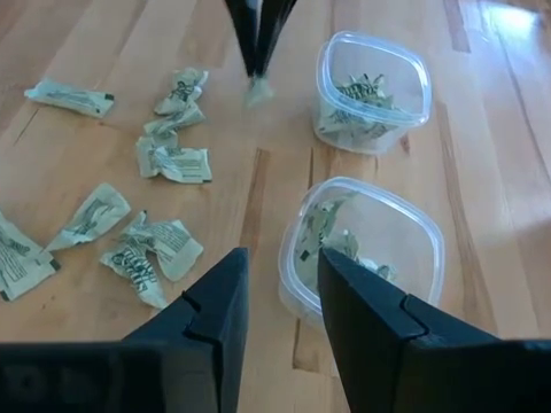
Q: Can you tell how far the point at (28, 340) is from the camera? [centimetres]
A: 19.6
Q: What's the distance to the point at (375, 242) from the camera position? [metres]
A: 0.239
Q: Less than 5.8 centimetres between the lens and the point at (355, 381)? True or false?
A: False.
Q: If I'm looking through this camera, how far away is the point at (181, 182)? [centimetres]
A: 26.4
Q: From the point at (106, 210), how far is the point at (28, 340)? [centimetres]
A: 8.3
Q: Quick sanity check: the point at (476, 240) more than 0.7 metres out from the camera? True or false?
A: False.
